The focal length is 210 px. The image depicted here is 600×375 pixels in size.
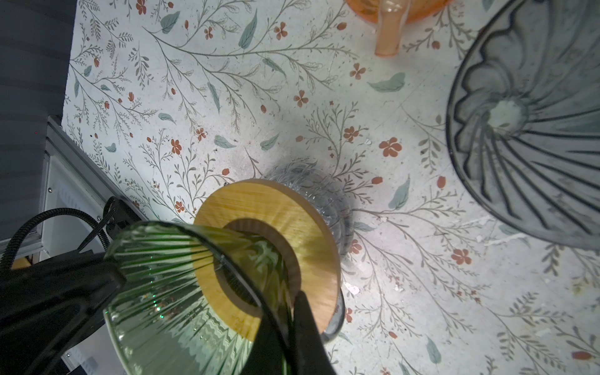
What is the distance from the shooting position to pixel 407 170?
0.18 m

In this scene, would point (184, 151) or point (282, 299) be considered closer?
point (282, 299)

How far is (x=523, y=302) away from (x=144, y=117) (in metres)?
0.44

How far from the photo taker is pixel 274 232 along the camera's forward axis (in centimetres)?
11.5

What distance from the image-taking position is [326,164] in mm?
208

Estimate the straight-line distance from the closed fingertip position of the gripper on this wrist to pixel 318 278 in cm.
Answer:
2.4

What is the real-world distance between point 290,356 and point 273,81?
0.687 ft

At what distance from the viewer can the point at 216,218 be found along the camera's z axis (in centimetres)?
12.8

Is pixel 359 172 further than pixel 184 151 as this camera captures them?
No

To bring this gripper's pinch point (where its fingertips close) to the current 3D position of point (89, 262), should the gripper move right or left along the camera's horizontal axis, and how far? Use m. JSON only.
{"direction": "left", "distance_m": 0.086}

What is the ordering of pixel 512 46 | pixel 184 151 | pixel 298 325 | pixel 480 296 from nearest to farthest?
pixel 298 325, pixel 512 46, pixel 480 296, pixel 184 151

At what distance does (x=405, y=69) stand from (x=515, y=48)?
0.07 meters

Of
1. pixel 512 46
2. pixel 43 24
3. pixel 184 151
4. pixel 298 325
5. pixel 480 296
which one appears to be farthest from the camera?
pixel 43 24

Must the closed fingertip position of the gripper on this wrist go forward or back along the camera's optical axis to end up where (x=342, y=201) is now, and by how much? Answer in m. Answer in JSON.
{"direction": "forward", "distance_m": 0.114}

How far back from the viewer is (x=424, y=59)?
16.5 cm

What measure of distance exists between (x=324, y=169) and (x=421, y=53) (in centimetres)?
11.6

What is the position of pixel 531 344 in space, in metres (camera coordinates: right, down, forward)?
(0.196, 0.122, 0.171)

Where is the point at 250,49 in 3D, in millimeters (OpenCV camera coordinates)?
(-40, -129, 217)

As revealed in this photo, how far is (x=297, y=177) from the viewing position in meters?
0.22

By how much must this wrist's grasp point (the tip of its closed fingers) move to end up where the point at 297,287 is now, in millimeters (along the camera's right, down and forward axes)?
(5, 3, 20)

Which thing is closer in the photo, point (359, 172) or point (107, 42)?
point (359, 172)

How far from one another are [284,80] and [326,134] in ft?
0.22

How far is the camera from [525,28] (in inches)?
3.67

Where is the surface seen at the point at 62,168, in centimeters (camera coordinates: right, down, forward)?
(-42.6, -2.5, 39.5)

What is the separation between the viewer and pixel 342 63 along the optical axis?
187mm

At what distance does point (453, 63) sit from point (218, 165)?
242mm

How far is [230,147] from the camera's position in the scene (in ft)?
0.81
